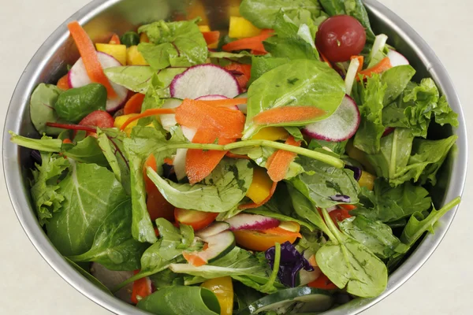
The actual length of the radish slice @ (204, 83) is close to 4cm.
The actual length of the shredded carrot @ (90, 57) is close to 5cm.
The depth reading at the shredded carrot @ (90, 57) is 44cm.
